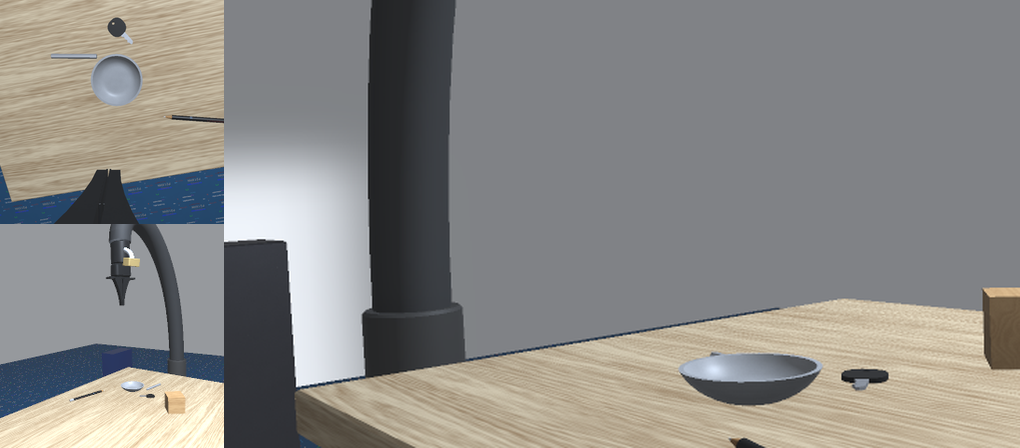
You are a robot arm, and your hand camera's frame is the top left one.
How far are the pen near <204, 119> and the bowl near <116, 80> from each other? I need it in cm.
Roughly 15.7 cm in a straight line.
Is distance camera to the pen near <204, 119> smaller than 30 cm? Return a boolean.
False
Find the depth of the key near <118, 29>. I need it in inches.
I'd estimate 15.0 in.
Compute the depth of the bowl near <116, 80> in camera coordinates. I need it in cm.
That's 39.7 cm.
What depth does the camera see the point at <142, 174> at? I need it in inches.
Roughly 17.1 in.
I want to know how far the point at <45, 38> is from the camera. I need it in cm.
Maybe 39.7 cm.
